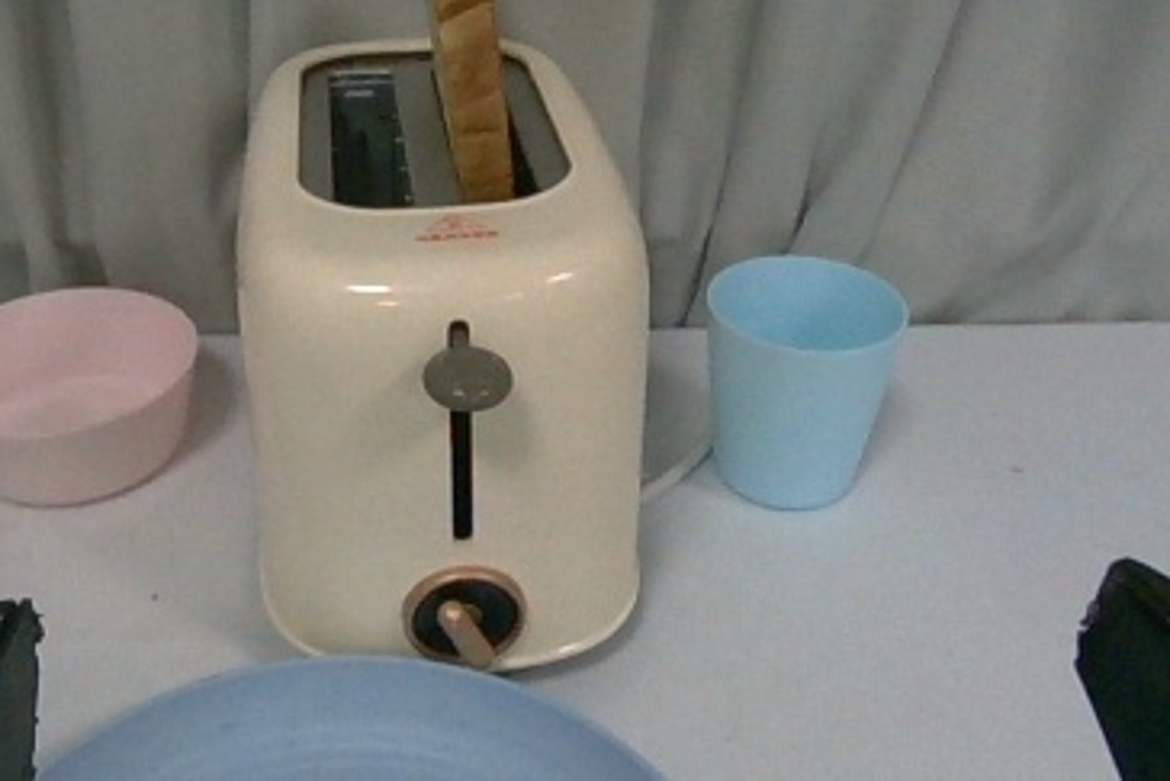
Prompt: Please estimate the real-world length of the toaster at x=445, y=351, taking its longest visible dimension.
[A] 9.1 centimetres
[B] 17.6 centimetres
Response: [B]

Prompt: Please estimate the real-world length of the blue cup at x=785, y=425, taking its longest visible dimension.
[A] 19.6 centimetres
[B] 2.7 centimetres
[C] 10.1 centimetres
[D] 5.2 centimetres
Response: [C]

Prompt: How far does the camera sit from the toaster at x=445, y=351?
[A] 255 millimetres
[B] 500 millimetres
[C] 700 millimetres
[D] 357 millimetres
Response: [D]

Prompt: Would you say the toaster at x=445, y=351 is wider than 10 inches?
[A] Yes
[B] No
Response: [B]

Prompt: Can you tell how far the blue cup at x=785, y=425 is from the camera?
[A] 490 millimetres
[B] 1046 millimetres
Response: [A]

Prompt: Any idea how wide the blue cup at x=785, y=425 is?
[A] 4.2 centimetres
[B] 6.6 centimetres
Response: [B]

